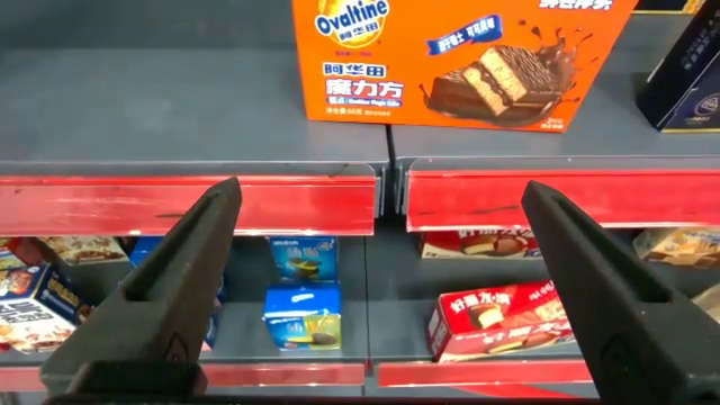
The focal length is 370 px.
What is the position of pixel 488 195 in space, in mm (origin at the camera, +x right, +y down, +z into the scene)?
(78, -4, 221)

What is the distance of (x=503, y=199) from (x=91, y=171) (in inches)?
9.86

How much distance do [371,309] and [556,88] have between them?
1.416 feet

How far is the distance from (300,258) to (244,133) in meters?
0.321

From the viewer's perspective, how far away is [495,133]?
23.6 centimetres

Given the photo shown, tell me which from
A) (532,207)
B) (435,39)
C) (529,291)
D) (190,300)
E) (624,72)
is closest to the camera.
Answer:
(190,300)

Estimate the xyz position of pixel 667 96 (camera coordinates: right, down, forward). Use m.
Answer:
(0.193, -0.066, 0.227)

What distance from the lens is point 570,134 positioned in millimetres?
236

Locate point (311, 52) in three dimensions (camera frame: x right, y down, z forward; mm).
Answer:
(-27, -85, 208)

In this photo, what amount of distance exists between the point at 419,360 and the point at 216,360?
0.284 meters

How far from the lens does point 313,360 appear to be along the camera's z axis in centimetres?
51.3

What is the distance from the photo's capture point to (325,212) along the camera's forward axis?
231 millimetres

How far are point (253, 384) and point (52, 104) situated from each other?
0.431 metres

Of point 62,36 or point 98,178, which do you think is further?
point 62,36

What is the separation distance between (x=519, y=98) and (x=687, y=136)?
0.384 feet

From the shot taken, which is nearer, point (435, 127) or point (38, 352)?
point (435, 127)

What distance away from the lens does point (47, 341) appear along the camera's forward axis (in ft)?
1.535

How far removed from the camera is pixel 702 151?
0.224 metres

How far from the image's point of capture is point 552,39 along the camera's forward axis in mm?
193

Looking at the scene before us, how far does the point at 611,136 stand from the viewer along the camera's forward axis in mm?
234

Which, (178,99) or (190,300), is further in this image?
(178,99)

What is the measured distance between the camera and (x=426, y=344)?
1.747ft

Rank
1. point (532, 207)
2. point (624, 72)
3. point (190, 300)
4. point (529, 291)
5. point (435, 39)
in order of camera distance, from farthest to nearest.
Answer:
point (529, 291)
point (624, 72)
point (435, 39)
point (532, 207)
point (190, 300)
